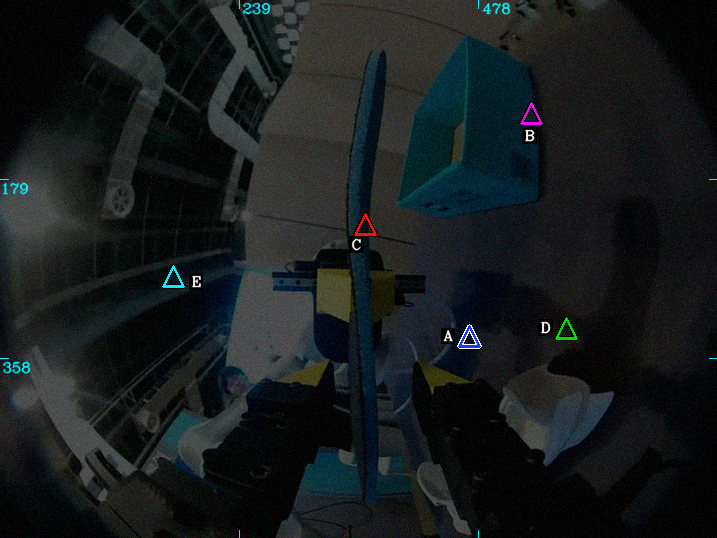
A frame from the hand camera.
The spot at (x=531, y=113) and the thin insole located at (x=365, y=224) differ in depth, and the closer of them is the thin insole located at (x=365, y=224).
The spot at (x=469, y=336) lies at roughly 41.3 centimeters from the camera.
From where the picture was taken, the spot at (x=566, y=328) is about 20.3 centimeters away.
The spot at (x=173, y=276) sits 373.0 centimeters from the camera.
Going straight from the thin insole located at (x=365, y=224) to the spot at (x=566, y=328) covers 26.9 centimeters.
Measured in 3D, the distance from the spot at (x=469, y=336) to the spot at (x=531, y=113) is 42.1 centimeters.
